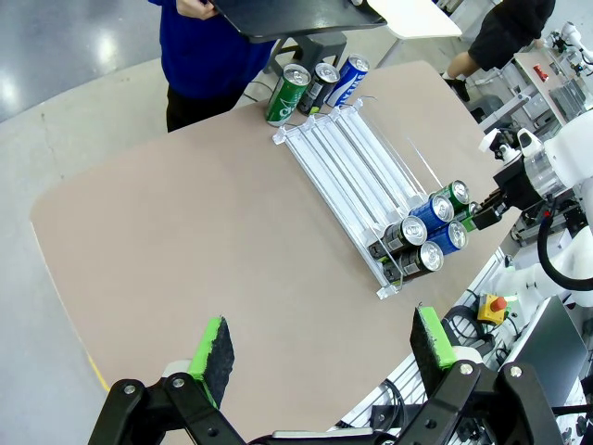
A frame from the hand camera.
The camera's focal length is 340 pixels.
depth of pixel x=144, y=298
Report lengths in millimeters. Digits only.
472
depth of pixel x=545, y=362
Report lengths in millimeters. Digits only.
755
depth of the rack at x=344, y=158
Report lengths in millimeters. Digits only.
691
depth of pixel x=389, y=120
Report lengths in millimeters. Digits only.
793
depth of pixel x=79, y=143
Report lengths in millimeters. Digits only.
1354
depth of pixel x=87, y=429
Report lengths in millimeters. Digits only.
971
